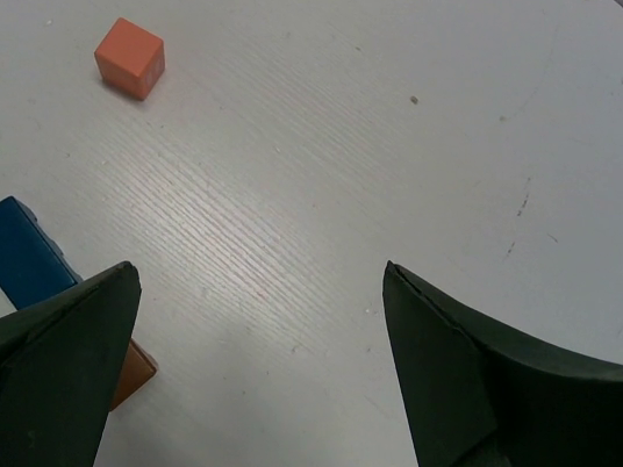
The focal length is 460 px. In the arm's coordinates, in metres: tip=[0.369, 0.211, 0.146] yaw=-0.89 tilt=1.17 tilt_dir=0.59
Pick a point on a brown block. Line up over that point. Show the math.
Brown block: pixel (141, 367)
Where the gripper would land: (222, 308)
Offset right in the image ≈ -0.043 m
Offset up in the image ≈ -0.034 m
Image right, in the arm's axes = (cos(yaw), sin(yaw)) = (cos(-0.89), sin(-0.89)) = (0.629, -0.777)
Image up, in the arm's axes = (-sin(yaw), cos(yaw)) = (0.777, 0.629)
Move = offset right × image right + offset up × image up = -0.043 × (0.629, -0.777) + (-0.034) × (0.777, 0.629) = (-0.053, 0.012) m
New position = tip + move = (0.369, 0.211) + (-0.053, 0.012) = (0.316, 0.223) m
Length of the move = √((-0.053)² + 0.012²) = 0.054 m
Lined up to begin with (within 0.02 m)? 0.054 ≥ 0.02, so no
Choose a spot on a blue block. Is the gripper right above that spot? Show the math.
Blue block: pixel (27, 264)
Where the gripper would land: (222, 308)
Offset right in the image ≈ -0.103 m
Offset up in the image ≈ 0.016 m
Image right, in the arm's axes = (cos(yaw), sin(yaw)) = (cos(-0.89), sin(-0.89)) = (0.629, -0.777)
Image up, in the arm's axes = (-sin(yaw), cos(yaw)) = (0.777, 0.629)
Move = offset right × image right + offset up × image up = -0.103 × (0.629, -0.777) + 0.016 × (0.777, 0.629) = (-0.052, 0.090) m
New position = tip + move = (0.369, 0.211) + (-0.052, 0.090) = (0.317, 0.301) m
Length of the move = √((-0.052)² + 0.090²) = 0.104 m
Lined up (within 0.02 m)? 0.104 ≥ 0.02, so no
